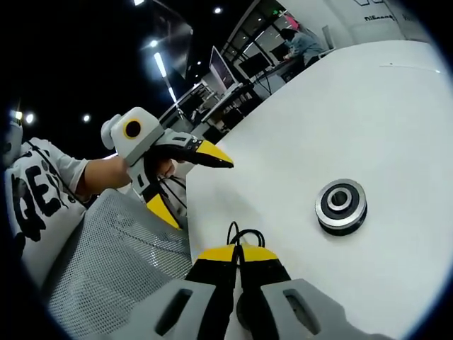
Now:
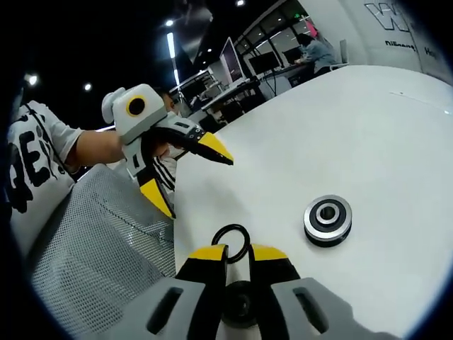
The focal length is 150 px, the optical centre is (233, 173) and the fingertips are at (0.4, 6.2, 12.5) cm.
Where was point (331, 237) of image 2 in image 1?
[347, 224]
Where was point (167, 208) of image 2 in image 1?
[173, 220]
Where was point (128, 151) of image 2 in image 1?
[132, 172]
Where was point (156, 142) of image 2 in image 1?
[158, 159]
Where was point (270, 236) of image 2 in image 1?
[284, 233]
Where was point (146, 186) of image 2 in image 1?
[151, 202]
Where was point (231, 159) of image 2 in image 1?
[231, 161]
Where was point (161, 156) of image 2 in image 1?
[166, 172]
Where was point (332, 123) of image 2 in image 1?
[329, 108]
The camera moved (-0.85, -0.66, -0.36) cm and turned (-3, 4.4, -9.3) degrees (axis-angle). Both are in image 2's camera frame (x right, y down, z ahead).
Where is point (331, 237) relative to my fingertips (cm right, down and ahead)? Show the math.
In image 1: (347, 224)
Lens distortion: large, but it has little effect on this depth
Corrected for the turn = (347, 224) rotated by (3, -4.4, 9.3) degrees = (320, 229)
Shift in x = 320 - 331 = -11 px
Pixels from centre = 320 - 233 = 87 px
Depth = (focal length * move right - pixels from centre * move ahead) / shift = (150 * (-0.85) - 87 * (-0.36)) / (-11) = (-127.5 - (-31.32)) / (-11) = -96.18 / (-11) = 8.7 cm
Right of the camera ≈ 7.4 cm
Down from the camera ≈ 4.8 cm
Offset = (right, down, depth) - fingertips = (7.4, 4.8, 8.7) - (0.4, 6.2, 12.5) = (7.0, -1.4, -3.8) cm
Between the fingers? no
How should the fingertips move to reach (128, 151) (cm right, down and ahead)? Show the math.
In image 1: (132, 172)
Lens distortion: too large to triangulate
Depth ≈ 16.9 cm
Right of the camera ≈ -14.6 cm
Down from the camera ≈ -3.1 cm
Offset = (right, down, depth) - fingertips = (-14.6, -3.1, 16.9) - (0.4, 6.2, 12.5) = (-15.0, -9.3, 4.4) cm
Between the fingers? no
